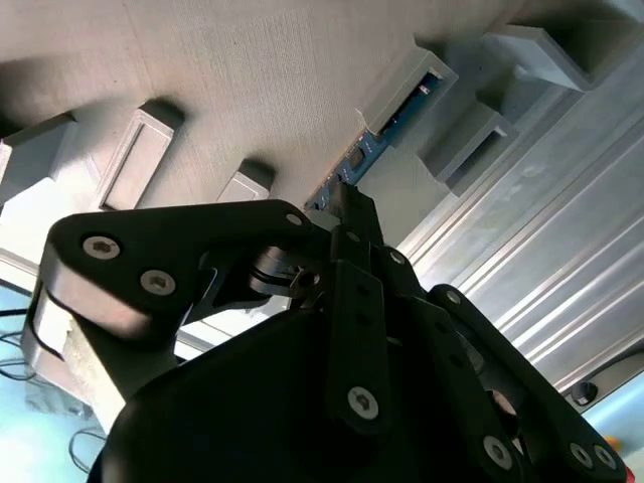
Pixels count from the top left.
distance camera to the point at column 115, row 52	16.0 cm
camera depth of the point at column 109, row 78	16.6 cm
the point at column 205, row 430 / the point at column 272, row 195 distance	14.5 cm
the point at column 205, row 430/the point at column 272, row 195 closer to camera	the point at column 205, row 430
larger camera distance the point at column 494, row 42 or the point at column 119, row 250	the point at column 494, row 42
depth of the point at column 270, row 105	17.2 cm
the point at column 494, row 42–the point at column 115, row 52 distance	15.3 cm
